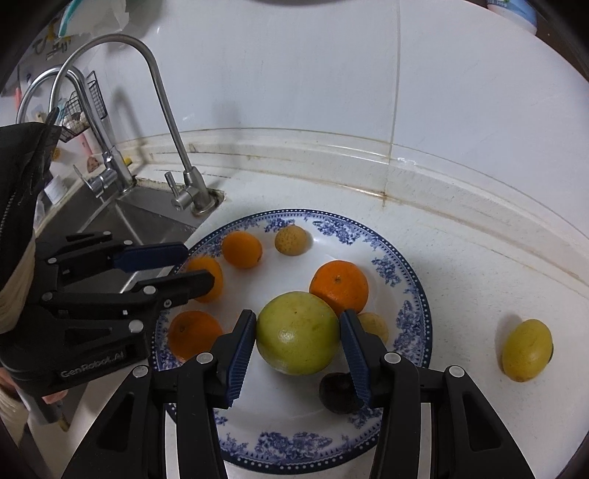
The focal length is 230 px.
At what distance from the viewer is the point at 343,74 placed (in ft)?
0.559

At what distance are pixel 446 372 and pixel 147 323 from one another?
0.129m

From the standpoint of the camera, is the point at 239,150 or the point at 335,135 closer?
the point at 335,135

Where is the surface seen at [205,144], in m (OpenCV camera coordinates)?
(-0.147, -0.173, 0.309)

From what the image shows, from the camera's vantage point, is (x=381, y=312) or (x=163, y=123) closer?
(x=381, y=312)

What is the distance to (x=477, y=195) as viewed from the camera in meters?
0.182

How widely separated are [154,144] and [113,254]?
381 millimetres

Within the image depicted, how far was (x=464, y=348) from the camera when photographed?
0.132m

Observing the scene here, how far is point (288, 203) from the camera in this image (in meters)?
0.253

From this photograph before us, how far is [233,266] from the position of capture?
195 mm

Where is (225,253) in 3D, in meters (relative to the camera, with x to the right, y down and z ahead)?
(-0.060, -0.001, 0.182)

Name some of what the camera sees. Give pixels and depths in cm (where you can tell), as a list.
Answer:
- small pale yellow fruit (375,325): 13.1 cm
- blue-patterned plate (405,290): 15.8 cm
- white bottle (511,10)
- big yellow-green round fruit (297,337): 10.4 cm

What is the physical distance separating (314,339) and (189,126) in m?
0.376

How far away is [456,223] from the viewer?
0.214 meters

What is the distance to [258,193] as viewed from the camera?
0.889 ft

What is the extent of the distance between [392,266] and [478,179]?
0.150m

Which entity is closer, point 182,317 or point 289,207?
point 182,317

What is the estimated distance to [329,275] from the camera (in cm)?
14.7
